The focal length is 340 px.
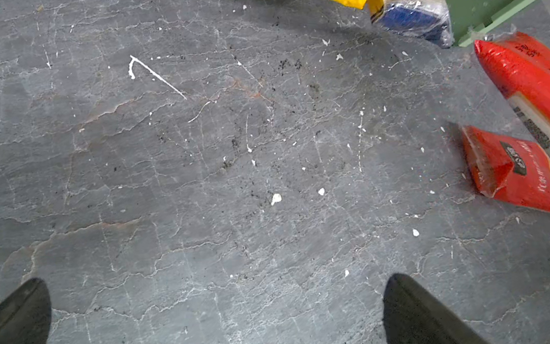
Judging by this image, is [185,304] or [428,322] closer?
[428,322]

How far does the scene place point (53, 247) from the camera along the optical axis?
0.252 metres

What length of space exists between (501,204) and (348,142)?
21.0cm

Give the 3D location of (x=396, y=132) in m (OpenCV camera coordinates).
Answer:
(0.141, -0.048, 0.434)

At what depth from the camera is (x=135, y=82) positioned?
12.16 inches

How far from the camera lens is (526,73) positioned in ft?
0.928

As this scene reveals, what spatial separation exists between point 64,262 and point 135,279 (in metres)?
0.055

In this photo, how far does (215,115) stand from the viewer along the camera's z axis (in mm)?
338

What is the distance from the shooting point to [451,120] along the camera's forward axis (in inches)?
18.99

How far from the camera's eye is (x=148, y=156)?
0.299 meters

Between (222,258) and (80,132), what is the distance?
0.161 metres

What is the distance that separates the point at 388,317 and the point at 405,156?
13.71 inches

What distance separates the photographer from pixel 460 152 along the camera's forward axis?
0.471 m

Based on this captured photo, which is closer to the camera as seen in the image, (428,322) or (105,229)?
(428,322)

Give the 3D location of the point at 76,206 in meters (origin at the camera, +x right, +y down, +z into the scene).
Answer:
(-0.162, 0.027, 0.264)

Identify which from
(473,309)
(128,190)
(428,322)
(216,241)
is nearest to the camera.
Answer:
(428,322)

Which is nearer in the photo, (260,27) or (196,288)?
(196,288)

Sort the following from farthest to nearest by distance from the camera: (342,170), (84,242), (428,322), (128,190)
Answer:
(342,170) → (128,190) → (84,242) → (428,322)

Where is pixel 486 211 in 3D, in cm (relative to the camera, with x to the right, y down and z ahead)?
(24.0, 3.7, 46.0)

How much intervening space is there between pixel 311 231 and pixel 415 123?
0.203m

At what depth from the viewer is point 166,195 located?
299mm

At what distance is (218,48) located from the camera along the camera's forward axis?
1.178 ft

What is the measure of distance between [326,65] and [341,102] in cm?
4.7
